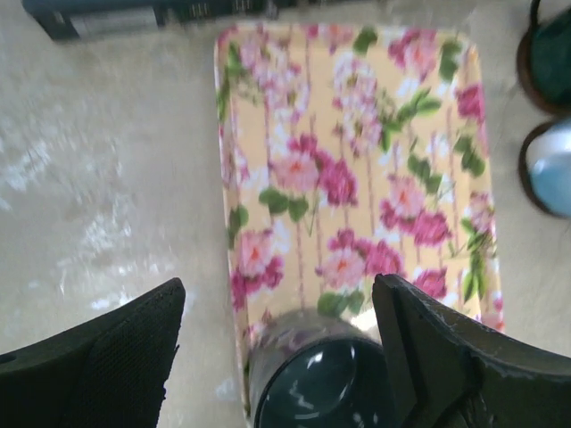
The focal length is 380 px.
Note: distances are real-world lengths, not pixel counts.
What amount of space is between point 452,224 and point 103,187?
26.5 cm

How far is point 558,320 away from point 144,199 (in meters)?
0.36

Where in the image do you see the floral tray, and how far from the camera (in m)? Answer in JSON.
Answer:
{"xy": [350, 134], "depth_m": 0.294}

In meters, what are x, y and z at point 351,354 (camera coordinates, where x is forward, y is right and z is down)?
(0.274, 0.048, 0.102)

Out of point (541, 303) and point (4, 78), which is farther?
point (541, 303)

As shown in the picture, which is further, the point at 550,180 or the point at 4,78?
the point at 550,180

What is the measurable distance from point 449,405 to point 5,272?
0.900 feet

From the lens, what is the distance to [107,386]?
0.287ft

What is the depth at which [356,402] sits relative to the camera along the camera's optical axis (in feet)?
0.90

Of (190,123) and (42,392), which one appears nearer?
(42,392)

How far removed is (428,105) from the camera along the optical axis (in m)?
0.31

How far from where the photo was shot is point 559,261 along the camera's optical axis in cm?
33.1

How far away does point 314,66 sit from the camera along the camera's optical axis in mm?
291

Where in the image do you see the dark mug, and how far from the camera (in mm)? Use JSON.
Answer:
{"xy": [324, 388], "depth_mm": 275}

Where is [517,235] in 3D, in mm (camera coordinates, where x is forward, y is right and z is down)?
(324, 203, 19)

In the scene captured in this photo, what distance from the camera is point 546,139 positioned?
24.9 centimetres

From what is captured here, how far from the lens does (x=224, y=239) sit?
27.7 centimetres

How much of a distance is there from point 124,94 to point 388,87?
196mm

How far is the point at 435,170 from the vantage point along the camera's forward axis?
1.007 ft
